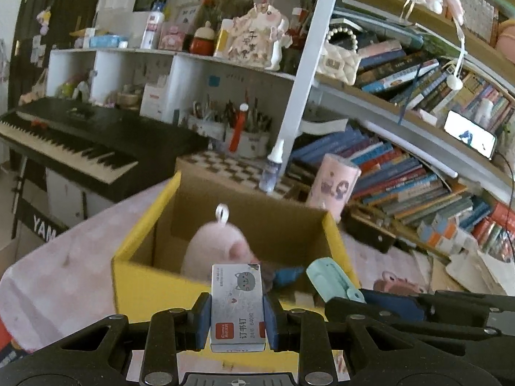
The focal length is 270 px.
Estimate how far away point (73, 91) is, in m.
0.98
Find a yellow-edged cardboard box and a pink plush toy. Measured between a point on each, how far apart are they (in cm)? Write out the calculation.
Yellow-edged cardboard box: at (288, 233), depth ≈ 43.0 cm
Pink plush toy: at (219, 243), depth ≈ 28.4 cm
Offset in the image plane ≈ 9.9 cm
Depth offset = 43.0 − 28.4 = 14.6 cm
Distance = √(offset in the image plane² + depth offset²) = √(9.9² + 14.6²) = 17.6 cm
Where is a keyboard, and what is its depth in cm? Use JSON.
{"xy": [113, 152], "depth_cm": 65.3}
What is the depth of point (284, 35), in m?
0.55
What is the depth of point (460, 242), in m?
0.60
